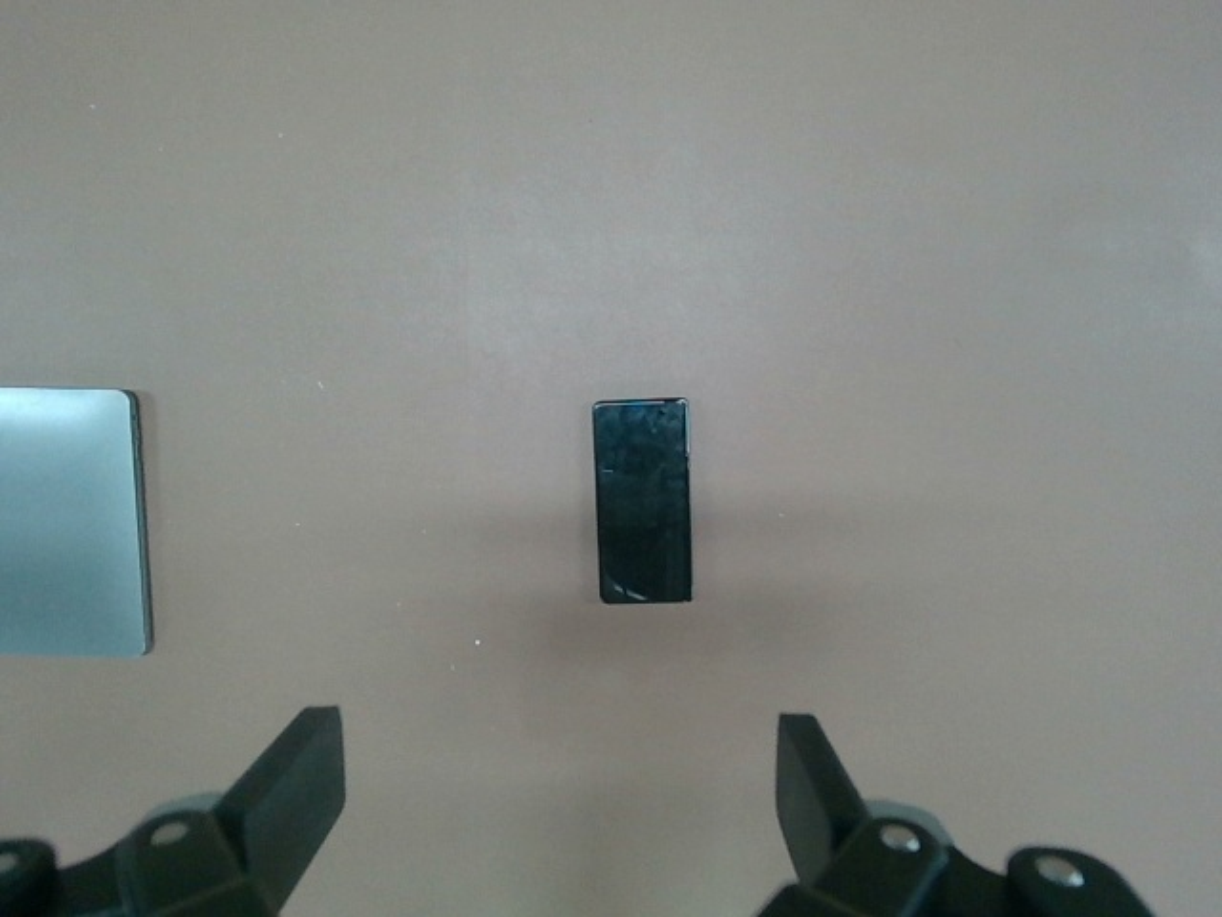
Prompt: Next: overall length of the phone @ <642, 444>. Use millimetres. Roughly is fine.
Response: 156 mm

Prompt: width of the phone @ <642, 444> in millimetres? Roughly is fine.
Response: 70 mm

